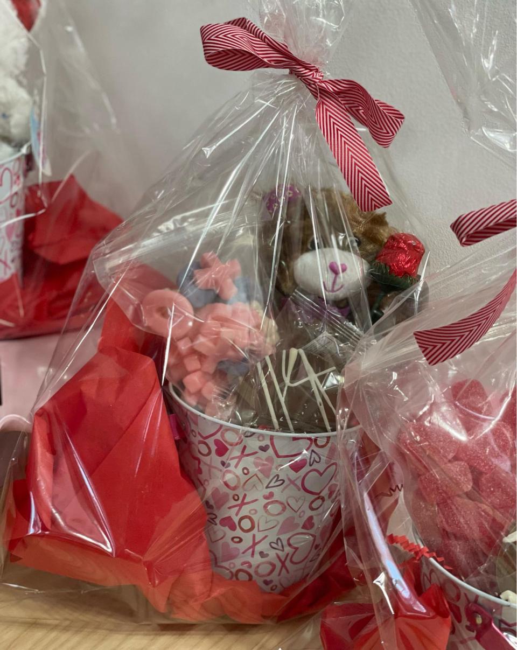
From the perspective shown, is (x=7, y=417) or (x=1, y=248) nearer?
(x=7, y=417)

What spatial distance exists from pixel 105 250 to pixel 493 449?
15.6 inches

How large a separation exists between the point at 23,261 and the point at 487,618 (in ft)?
2.37

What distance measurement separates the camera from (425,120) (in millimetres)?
655

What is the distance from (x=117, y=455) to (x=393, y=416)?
0.24 metres

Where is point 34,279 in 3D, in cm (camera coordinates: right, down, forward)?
(-31, -6, 87)

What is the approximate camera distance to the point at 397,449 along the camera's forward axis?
1.63ft

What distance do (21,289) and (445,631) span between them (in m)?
0.66

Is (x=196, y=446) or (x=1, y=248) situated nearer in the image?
(x=196, y=446)

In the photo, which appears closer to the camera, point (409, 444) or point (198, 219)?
point (409, 444)

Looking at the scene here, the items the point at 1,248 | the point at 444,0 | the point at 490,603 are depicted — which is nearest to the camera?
the point at 490,603

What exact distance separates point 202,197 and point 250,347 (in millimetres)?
198

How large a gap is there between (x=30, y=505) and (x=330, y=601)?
0.30 metres

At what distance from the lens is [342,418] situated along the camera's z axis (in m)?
0.51

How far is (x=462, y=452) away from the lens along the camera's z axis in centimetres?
48

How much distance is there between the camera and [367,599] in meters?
0.55

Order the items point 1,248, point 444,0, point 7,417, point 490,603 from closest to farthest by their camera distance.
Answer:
point 490,603
point 444,0
point 7,417
point 1,248

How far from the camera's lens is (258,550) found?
0.58 m

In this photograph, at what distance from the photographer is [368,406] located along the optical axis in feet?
1.65

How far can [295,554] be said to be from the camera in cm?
59

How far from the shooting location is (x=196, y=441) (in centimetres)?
56

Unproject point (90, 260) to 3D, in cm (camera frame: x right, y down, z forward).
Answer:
(-17, -6, 63)

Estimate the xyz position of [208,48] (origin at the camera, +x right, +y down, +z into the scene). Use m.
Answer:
(-0.04, -0.24, 0.55)
